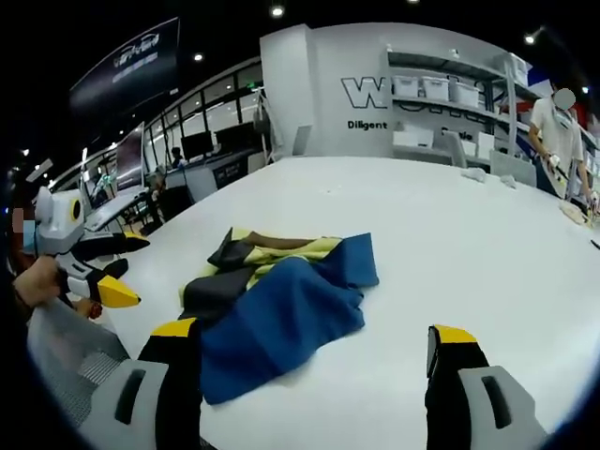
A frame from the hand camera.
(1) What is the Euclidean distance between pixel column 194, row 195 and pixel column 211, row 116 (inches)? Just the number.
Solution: 95.8
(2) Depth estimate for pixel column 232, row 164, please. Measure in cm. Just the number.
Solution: 215.0
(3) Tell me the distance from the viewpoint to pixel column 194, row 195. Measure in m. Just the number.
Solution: 2.157
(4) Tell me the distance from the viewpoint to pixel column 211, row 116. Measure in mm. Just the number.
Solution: 3302
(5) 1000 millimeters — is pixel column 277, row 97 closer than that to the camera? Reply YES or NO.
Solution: NO.
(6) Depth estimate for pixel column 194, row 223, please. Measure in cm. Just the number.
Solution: 49.1
